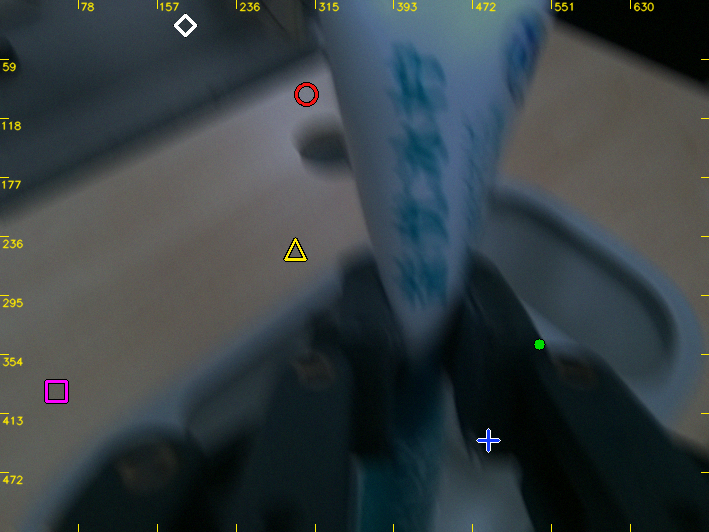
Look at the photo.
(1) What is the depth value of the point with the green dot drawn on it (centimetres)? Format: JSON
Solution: {"result_cm": 7.8}
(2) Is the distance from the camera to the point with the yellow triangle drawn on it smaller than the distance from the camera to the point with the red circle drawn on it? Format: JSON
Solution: {"result": true}
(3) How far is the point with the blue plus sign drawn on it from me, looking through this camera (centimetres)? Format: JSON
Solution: {"result_cm": 8.1}
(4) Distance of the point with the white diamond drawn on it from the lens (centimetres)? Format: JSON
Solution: {"result_cm": 156.8}
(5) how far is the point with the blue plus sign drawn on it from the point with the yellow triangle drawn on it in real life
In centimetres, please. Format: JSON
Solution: {"result_cm": 20.1}
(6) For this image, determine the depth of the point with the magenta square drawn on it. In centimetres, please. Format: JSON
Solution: {"result_cm": 22.3}
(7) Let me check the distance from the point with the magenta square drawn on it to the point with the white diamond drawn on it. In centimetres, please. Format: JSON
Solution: {"result_cm": 163.9}
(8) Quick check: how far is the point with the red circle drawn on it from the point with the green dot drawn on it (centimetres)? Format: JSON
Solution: {"result_cm": 31.9}
